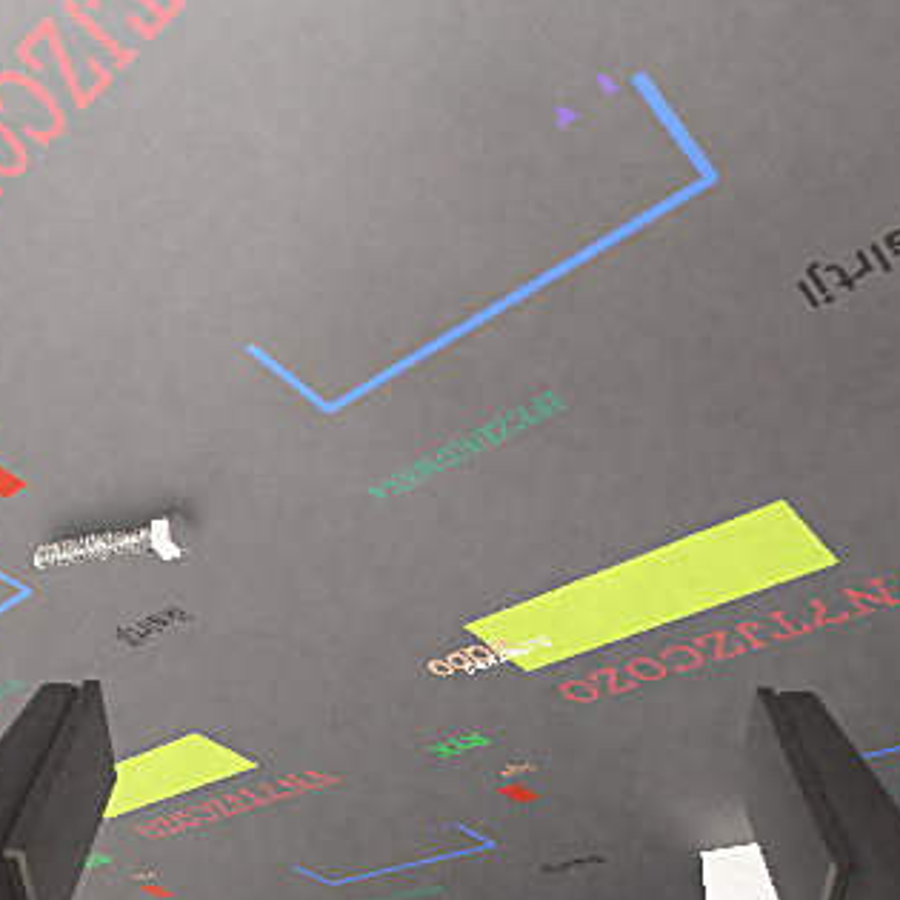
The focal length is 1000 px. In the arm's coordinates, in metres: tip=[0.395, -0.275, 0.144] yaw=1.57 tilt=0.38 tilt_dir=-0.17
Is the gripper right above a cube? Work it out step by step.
Cube: at (741, 898)
Going straight down, the gripper lands at: (457, 349)
Offset right in the picture ≈ 0.104 m
Offset up in the picture ≈ -0.225 m
Picture right, in the arm's axes = (cos(yaw), sin(yaw)) = (cos(1.57), sin(1.57)) = (0.001, 1.000)
Picture up, in the arm's axes = (-sin(yaw), cos(yaw)) = (-1.000, 0.001)
Move = offset right × picture right + offset up × picture up = 0.104 × (0.001, 1.000) + (-0.225) × (-1.000, 0.001) = (0.225, 0.104) m
New position = tip + move = (0.395, -0.275) + (0.225, 0.104) = (0.620, -0.171) m
Length of the move = √(0.225² + 0.104²) = 0.248 m
Lined up (within 0.02 m)? 0.248 ≥ 0.02, so no
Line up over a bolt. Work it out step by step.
Bolt: at (158, 532)
Going straight down, the gripper lands at: (457, 349)
Offset right in the picture ≈ -0.065 m
Offset up in the picture ≈ -0.054 m
Picture right, in the arm's axes = (cos(yaw), sin(yaw)) = (cos(1.57), sin(1.57)) = (0.001, 1.000)
Picture up, in the arm's axes = (-sin(yaw), cos(yaw)) = (-1.000, 0.001)
Move = offset right × picture right + offset up × picture up = -0.065 × (0.001, 1.000) + (-0.054) × (-1.000, 0.001) = (0.054, -0.065) m
New position = tip + move = (0.395, -0.275) + (0.054, -0.065) = (0.449, -0.340) m
Length of the move = √(0.054² + (-0.065)²) = 0.085 m
Lined up before moving (within 0.02 m)? 0.085 ≥ 0.02, so no
